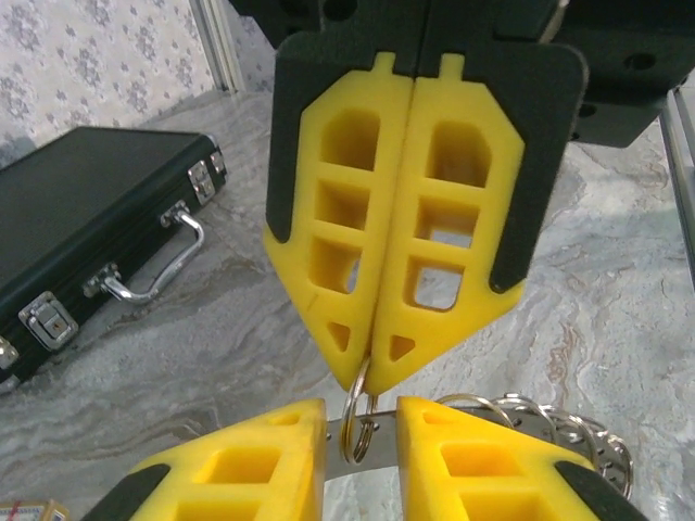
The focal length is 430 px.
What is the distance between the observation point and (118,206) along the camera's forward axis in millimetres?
362

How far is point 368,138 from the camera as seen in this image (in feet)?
0.277

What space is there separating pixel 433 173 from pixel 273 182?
31 millimetres

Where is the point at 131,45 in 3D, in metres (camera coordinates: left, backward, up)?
(0.343, -0.655, 0.336)

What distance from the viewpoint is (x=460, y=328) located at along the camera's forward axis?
0.079m

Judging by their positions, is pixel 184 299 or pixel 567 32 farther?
pixel 184 299

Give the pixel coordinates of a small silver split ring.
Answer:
[356, 419]

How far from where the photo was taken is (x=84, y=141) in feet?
1.547

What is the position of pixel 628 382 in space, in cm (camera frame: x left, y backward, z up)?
(-16.8, -25.8, -7.4)

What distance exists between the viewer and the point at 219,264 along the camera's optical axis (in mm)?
387

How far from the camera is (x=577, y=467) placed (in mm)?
62

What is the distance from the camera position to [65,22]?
22.23 inches

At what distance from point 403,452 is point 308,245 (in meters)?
0.042

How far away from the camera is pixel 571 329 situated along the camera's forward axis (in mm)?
292

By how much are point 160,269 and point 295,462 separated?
36.7cm

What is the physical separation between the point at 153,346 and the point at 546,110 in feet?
1.066

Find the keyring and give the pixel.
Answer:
[548, 419]

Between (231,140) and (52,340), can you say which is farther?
(231,140)

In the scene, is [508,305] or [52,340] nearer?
[508,305]
